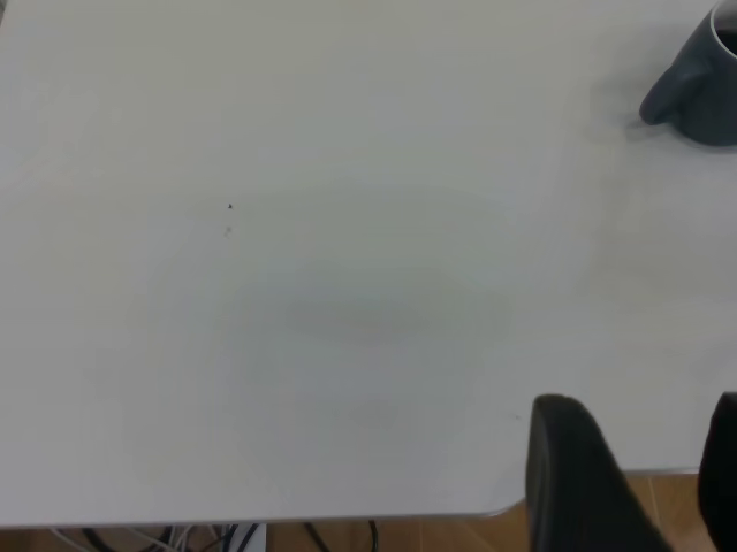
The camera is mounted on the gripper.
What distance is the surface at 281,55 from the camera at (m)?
Maybe 0.61 m.
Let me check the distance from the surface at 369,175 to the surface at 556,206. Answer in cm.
That's roughly 15 cm.
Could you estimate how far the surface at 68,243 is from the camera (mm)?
Depth: 528 mm.
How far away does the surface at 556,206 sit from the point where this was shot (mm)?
Depth: 541 mm.
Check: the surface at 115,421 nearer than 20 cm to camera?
Nope
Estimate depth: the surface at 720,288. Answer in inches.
Approximately 20 in.
